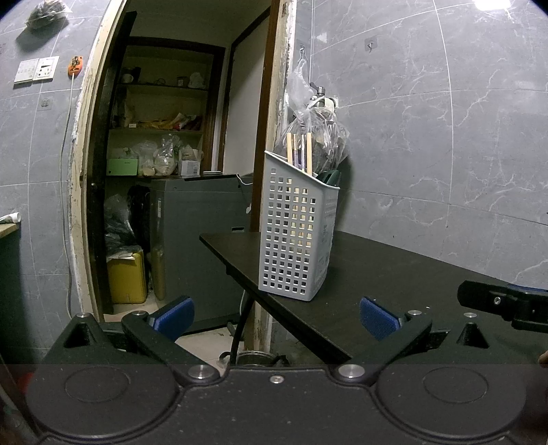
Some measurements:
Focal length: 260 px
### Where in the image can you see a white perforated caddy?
(295, 236)

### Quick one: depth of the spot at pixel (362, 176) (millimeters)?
About 775 mm

